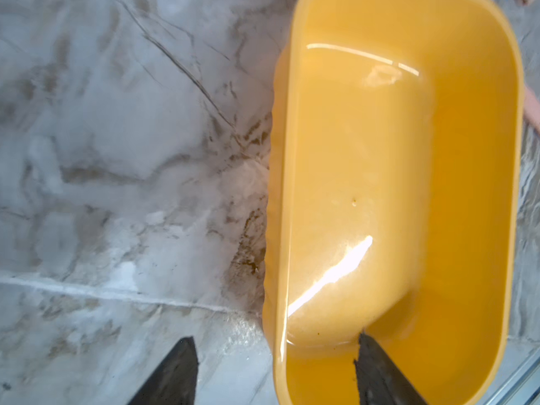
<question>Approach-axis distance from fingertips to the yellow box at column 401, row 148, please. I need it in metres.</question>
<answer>About 0.150 m.</answer>
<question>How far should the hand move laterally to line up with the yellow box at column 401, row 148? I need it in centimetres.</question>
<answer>9.8 cm right.</answer>
